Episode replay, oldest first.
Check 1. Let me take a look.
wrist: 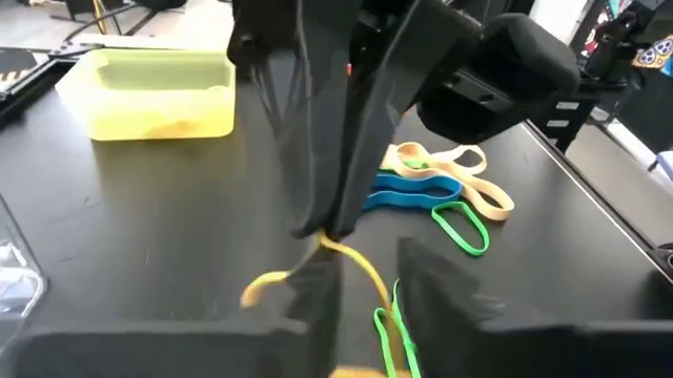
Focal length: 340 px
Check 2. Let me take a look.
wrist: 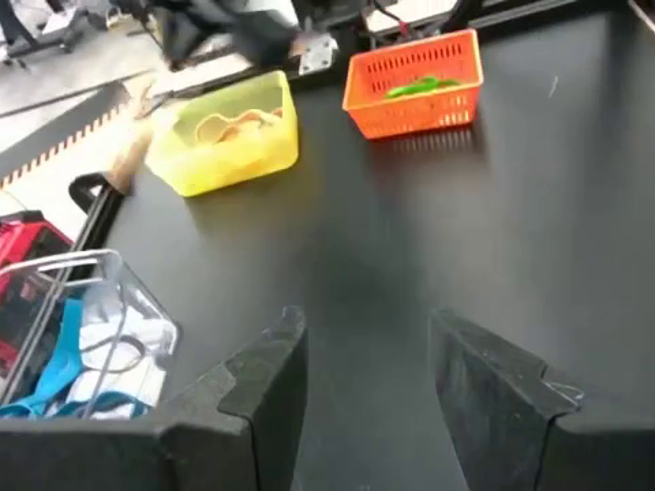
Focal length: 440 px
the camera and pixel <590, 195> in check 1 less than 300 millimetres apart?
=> no
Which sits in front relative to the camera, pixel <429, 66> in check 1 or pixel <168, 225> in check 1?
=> pixel <429, 66> in check 1
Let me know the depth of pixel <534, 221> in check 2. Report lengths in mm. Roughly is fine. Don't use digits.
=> four hundred one millimetres
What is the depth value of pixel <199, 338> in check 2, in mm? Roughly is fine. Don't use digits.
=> four hundred thirty-seven millimetres
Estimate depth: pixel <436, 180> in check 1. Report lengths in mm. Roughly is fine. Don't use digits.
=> three hundred eighty-four millimetres
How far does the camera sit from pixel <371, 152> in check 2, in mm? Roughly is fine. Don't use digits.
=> five hundred thirty millimetres
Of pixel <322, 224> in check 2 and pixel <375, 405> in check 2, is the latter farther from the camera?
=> no
